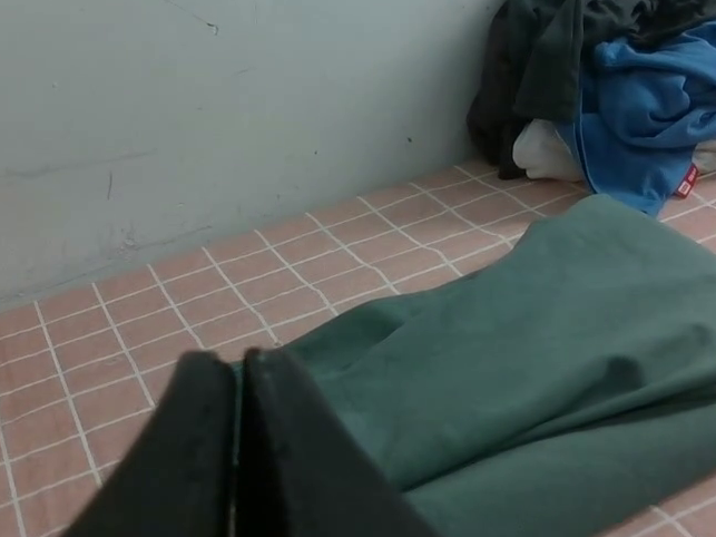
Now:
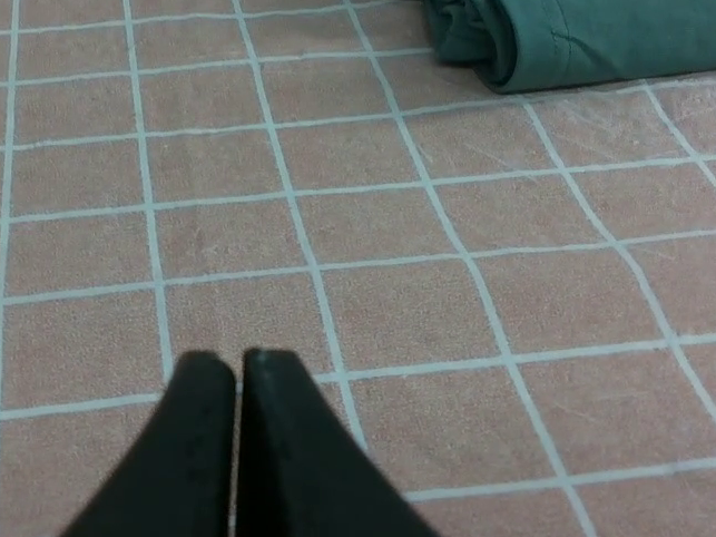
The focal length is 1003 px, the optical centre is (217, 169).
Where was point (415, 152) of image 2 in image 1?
out of view
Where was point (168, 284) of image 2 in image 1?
out of view
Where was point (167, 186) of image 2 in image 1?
out of view
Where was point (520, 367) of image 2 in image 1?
out of view
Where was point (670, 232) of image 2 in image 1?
out of view
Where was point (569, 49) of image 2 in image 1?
out of view
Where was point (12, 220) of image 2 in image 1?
out of view
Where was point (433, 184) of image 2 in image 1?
out of view
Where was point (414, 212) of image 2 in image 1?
out of view
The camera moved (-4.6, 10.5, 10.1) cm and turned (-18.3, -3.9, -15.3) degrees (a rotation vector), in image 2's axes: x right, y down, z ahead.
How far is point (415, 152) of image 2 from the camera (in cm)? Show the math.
In image 1: out of view, so can't triangulate
Estimated depth ≈ 36.3 cm
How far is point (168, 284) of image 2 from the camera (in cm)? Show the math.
In image 1: out of view, so can't triangulate
Estimated depth ≈ 31.3 cm
